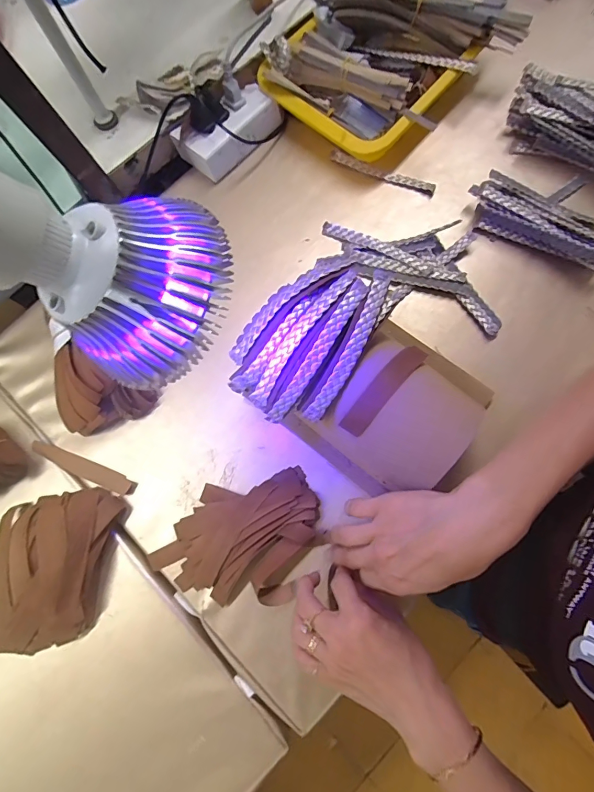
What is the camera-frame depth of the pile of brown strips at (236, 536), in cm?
39.9
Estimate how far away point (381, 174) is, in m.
0.489
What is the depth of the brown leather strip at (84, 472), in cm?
43.4
